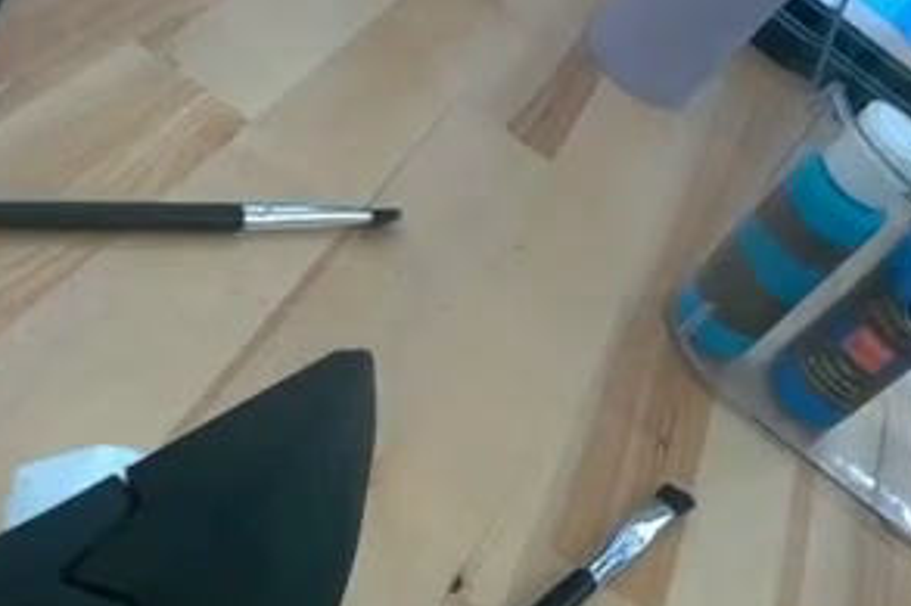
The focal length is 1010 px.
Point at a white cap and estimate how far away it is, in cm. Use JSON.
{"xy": [884, 135], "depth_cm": 30.1}
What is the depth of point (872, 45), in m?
0.592
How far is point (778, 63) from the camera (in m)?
0.574
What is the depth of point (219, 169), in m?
0.296
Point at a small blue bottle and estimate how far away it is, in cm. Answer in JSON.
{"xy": [822, 212], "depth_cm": 31.1}
